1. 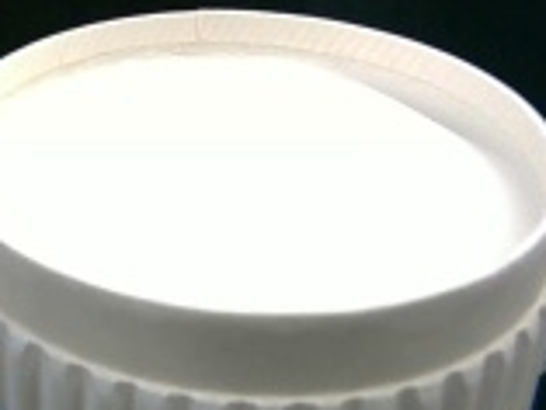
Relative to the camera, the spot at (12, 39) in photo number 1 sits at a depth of 120.6 centimeters.
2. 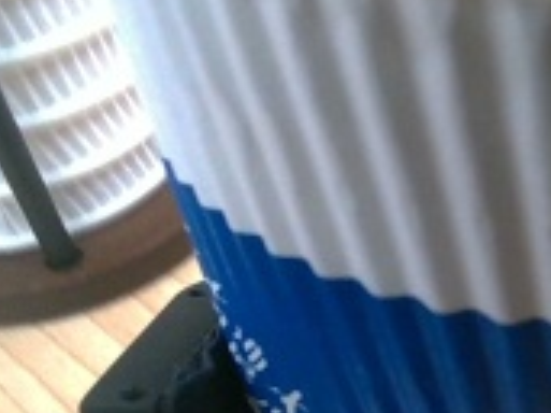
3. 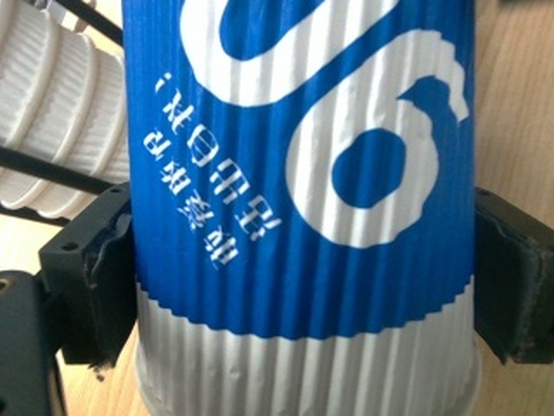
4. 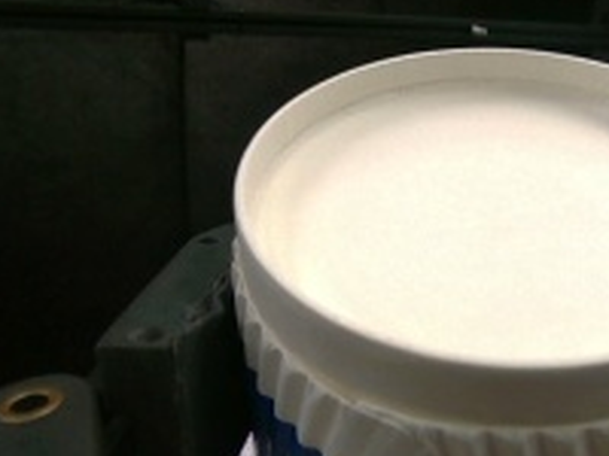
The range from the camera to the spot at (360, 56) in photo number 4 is 128.3 centimeters.
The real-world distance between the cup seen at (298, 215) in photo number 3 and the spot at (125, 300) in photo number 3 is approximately 4.4 centimeters.
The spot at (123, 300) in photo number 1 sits 5.4 centimeters from the camera.
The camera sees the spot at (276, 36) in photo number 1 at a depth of 9.9 centimeters.
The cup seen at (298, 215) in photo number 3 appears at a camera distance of 4.9 centimeters.
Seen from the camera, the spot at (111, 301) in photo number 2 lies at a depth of 18.2 centimeters.
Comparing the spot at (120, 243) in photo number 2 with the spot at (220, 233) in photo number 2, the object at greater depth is the spot at (120, 243) in photo number 2.
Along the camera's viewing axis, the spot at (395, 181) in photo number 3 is 4.9 centimeters out.
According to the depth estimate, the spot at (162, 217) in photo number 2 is 18.3 centimeters from the camera.
